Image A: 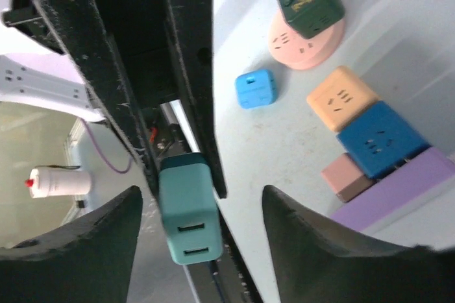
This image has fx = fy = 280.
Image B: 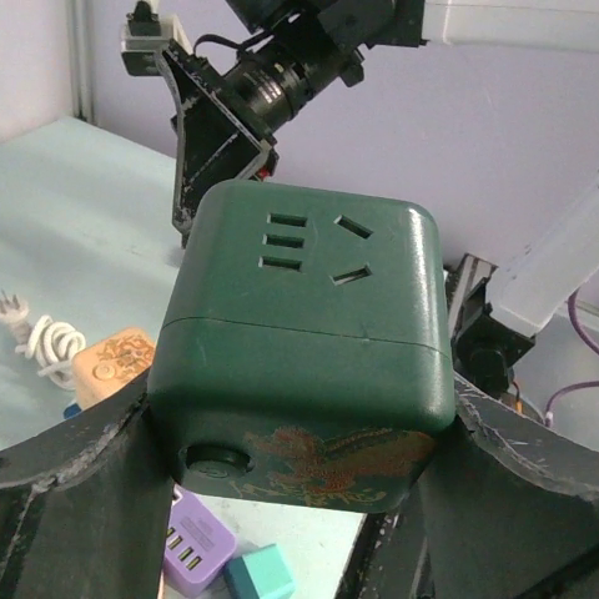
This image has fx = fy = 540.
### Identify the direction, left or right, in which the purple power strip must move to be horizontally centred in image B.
right

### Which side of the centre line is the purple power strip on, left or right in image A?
right

